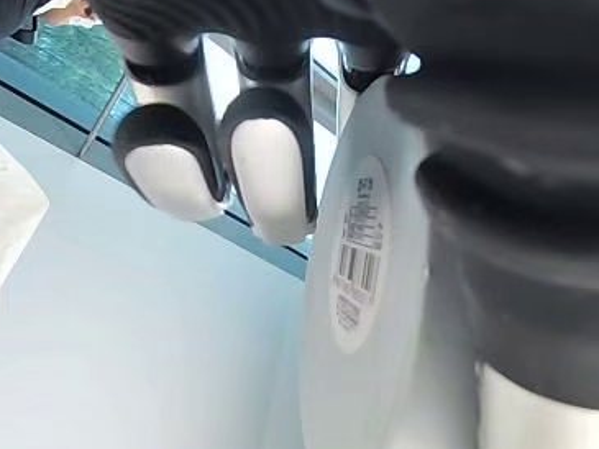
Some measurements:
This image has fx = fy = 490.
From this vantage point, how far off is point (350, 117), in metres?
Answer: 0.118 m.
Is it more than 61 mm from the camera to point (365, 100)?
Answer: Yep.
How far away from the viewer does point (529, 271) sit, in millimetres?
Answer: 53 mm.
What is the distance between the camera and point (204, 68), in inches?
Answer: 4.8 in.
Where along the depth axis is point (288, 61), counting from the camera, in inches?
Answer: 4.3 in.
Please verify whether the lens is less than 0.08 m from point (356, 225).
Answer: Nope.
